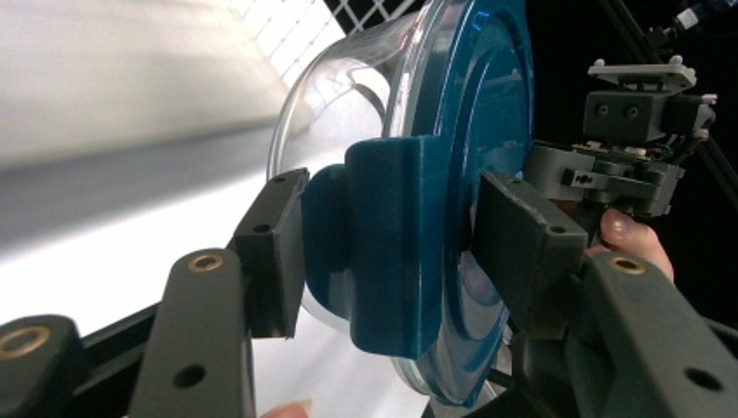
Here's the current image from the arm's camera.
1. camera to the tabletop at column 105, row 157 distance pls
(Unit: mm)
Somewhere near 242 mm.
2. Distance of the tabletop at column 105, row 157 relative to the surface at column 496, row 199 (mm)?
I'd say 251 mm.
3. So how far away from us is the surface at column 436, row 61 in this picture (mm)?
Roughly 98 mm.
4. Is the surface at column 533, row 265 more than 130 mm from where the picture was taken? (yes/no)
no
5. how far is it the surface at column 436, row 61 to the surface at column 312, row 89
(Unit: mm)
About 73 mm.
6. From this vantage point, how far off is the surface at column 6, row 307 (mm)?
The surface at column 6, row 307 sits about 177 mm away.
